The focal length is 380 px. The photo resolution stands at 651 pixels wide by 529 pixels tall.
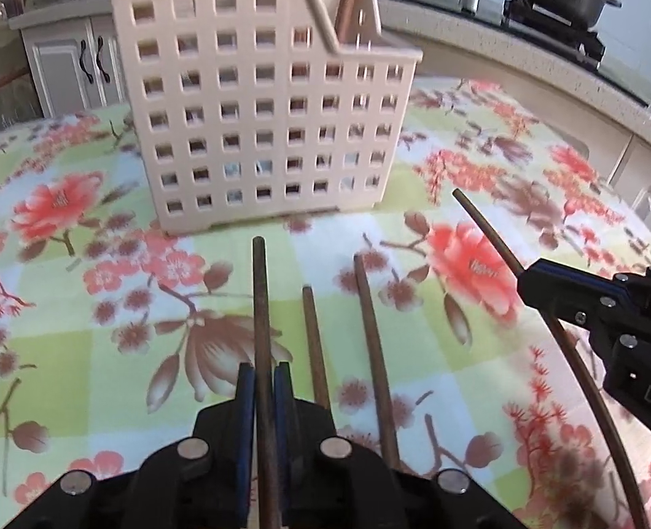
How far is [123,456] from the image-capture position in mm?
125

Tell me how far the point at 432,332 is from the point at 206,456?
0.143 m

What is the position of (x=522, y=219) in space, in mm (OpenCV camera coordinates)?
(160, -37, 274)

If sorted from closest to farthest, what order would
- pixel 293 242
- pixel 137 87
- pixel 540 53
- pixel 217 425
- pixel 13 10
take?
1. pixel 217 425
2. pixel 137 87
3. pixel 293 242
4. pixel 540 53
5. pixel 13 10

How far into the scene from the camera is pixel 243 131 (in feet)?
0.580

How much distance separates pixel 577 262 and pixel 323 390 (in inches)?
8.95

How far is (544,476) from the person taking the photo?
0.462 feet

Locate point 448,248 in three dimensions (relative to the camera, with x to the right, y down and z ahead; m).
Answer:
(0.079, -0.011, 0.235)

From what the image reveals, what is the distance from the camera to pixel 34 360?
144 mm

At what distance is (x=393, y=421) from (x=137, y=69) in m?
0.187

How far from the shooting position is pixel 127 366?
0.153 m

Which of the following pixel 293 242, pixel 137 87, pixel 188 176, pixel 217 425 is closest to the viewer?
pixel 217 425

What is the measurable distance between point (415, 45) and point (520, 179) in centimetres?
30.6

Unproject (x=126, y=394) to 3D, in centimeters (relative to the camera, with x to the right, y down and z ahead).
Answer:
(-8.7, 5.8, 14.4)

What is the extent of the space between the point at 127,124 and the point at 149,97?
0.665 feet

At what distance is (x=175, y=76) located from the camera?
0.468 feet

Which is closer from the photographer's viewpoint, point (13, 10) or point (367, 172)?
point (367, 172)

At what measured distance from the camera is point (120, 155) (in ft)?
0.880

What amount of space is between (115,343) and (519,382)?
0.679 feet

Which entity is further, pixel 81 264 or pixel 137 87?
pixel 81 264

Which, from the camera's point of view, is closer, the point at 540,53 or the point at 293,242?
the point at 293,242

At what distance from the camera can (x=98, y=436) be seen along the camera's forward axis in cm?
12.8

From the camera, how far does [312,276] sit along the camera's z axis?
0.672 ft
